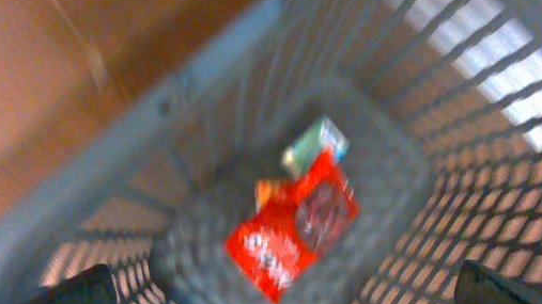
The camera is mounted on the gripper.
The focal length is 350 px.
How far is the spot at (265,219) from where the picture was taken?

37.5 cm.

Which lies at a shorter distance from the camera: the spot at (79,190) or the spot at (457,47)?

The spot at (79,190).

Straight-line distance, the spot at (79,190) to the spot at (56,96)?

27.2 cm.

